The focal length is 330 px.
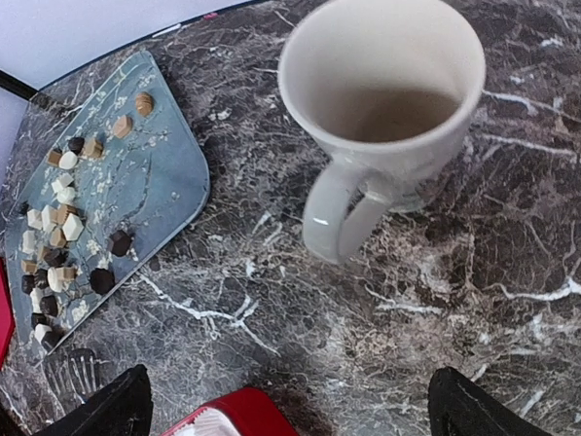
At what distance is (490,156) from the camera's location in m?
0.227

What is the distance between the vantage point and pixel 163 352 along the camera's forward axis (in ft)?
0.982

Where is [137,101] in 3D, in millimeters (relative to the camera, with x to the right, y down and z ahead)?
(-192, -147, 373)

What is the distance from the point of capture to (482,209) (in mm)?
222

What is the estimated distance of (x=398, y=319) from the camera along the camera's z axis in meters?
0.229

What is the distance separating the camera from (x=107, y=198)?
14.63 inches

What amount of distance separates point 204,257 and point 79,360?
0.814 ft

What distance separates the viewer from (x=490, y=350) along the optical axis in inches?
7.76

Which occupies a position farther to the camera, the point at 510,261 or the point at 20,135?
the point at 20,135

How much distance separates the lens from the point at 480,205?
224 mm

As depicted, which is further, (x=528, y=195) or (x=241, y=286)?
(x=241, y=286)

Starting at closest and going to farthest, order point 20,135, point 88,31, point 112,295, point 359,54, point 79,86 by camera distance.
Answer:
1. point 359,54
2. point 112,295
3. point 88,31
4. point 79,86
5. point 20,135

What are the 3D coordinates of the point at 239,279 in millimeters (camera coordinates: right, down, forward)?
(-44, 54, 285)

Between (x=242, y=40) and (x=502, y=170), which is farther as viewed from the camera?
(x=242, y=40)

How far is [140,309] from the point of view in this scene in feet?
1.055

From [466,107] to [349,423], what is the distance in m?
0.231

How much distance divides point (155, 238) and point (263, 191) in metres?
0.129

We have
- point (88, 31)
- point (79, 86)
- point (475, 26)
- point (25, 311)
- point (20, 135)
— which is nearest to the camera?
point (475, 26)

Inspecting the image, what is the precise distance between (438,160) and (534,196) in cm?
13.7

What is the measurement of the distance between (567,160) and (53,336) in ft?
1.959

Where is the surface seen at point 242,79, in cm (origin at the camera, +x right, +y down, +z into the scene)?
(-5.2, -15.0, 33.9)

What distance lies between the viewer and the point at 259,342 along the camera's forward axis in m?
0.265

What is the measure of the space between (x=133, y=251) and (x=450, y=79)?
0.333m
